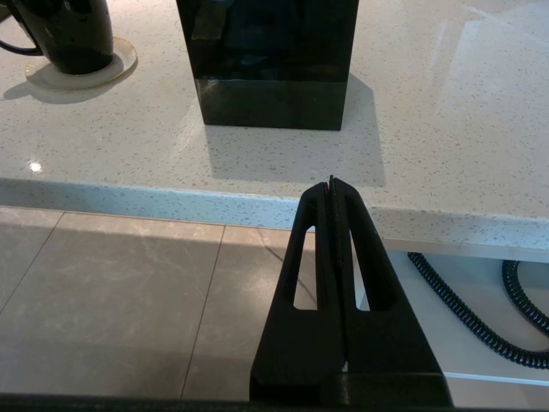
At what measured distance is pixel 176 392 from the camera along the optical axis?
40.16 inches

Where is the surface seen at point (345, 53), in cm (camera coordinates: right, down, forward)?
(5.3, -11.2, 26.8)

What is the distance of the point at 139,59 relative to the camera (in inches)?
17.42

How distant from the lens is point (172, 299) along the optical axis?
118.0 cm

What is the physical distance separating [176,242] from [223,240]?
165 mm

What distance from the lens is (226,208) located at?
1.014 ft

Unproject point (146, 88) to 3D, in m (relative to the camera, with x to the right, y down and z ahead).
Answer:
(-0.135, -0.124, 0.400)

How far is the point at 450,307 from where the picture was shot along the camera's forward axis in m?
0.628

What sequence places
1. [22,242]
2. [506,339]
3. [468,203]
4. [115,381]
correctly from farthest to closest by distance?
[22,242]
[115,381]
[506,339]
[468,203]

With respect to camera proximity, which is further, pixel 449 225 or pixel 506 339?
pixel 506 339

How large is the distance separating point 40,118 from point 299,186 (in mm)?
267

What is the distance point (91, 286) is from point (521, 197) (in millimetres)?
1252

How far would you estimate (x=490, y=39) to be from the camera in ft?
1.501

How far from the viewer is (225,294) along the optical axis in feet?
3.882

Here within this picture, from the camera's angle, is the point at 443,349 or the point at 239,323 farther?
the point at 239,323

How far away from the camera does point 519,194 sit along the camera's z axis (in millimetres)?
291

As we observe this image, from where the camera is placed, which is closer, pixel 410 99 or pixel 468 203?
pixel 468 203

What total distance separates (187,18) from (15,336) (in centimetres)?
124.3

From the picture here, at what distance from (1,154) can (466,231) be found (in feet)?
1.337

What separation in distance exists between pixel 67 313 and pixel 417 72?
3.950 ft

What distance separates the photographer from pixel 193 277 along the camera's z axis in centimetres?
122.5

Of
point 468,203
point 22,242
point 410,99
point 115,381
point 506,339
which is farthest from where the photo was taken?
point 22,242

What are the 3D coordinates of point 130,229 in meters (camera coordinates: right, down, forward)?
(-0.510, 0.086, 1.356)
